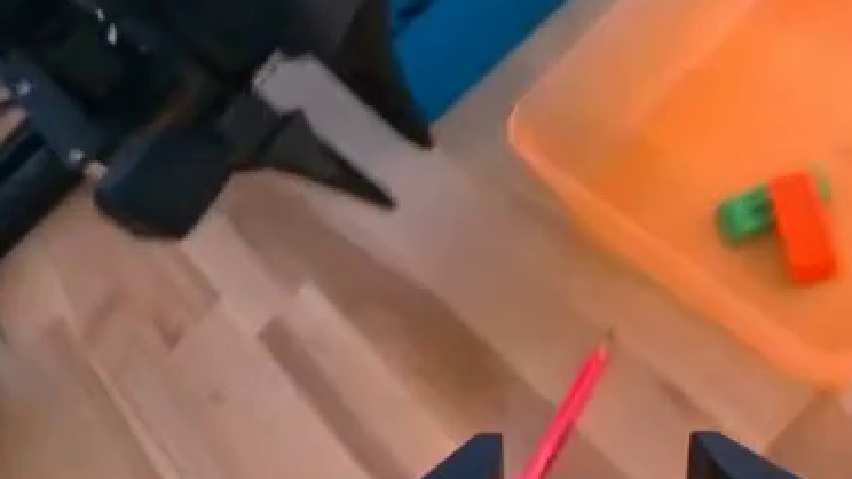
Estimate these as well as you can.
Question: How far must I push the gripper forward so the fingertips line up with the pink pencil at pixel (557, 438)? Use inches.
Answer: 8.0

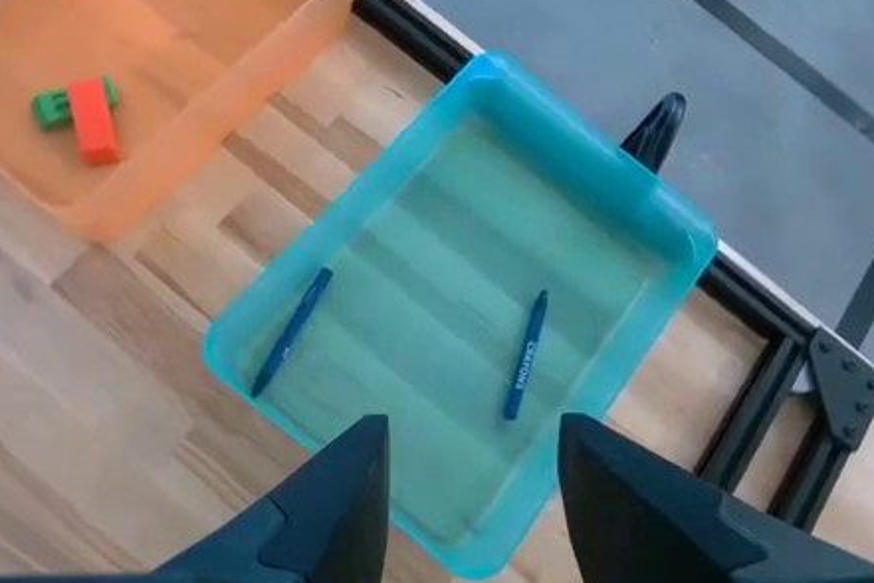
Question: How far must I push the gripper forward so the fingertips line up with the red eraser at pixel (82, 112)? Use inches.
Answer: 12.2

